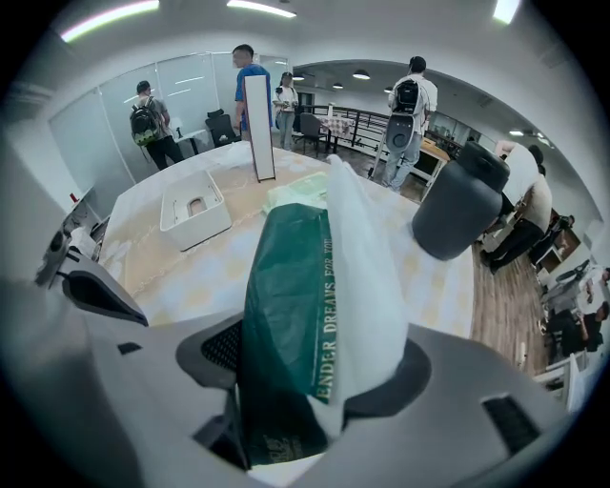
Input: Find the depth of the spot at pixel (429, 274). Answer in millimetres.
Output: Approximately 214 millimetres
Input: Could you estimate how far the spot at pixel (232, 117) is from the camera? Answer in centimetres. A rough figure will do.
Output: Approximately 244 centimetres
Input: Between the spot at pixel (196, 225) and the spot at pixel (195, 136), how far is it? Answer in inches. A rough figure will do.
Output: Approximately 109 inches
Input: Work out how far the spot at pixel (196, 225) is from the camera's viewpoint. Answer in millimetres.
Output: Approximately 212 millimetres
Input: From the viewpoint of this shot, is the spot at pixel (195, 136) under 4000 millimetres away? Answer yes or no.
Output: Yes
